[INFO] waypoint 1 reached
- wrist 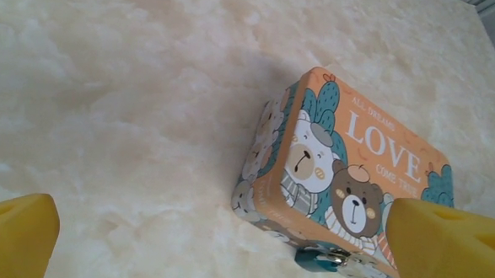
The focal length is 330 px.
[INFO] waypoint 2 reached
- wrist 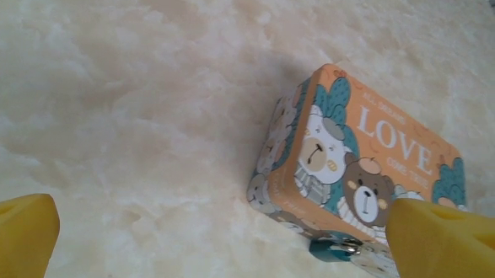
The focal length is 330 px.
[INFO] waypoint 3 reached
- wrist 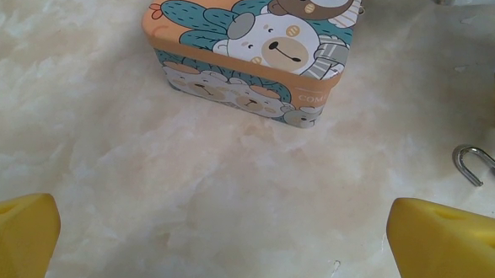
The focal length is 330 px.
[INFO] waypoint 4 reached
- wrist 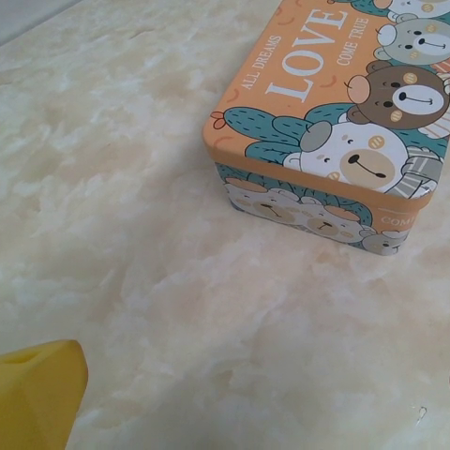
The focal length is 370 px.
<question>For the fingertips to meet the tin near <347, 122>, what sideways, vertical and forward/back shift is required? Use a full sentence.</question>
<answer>The end effector reaches the tin near <347, 122> with its fingertips after moving 4.3 centimetres right, 3.6 centimetres up and 13.4 centimetres forward.</answer>
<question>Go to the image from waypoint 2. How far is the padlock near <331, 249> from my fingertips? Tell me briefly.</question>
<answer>Distance from the fingertips to the padlock near <331, 249>: 22.1 centimetres.</answer>
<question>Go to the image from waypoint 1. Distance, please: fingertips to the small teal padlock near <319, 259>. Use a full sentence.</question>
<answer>The small teal padlock near <319, 259> lies roughly 20.8 centimetres from the fingertips.</answer>
